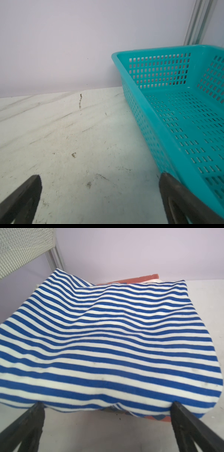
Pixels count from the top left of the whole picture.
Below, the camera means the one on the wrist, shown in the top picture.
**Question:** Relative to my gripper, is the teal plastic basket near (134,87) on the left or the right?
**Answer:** right

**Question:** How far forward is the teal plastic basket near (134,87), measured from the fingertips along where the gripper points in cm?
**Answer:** 10.4 cm

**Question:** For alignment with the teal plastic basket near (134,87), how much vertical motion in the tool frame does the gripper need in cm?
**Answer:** up by 3.4 cm

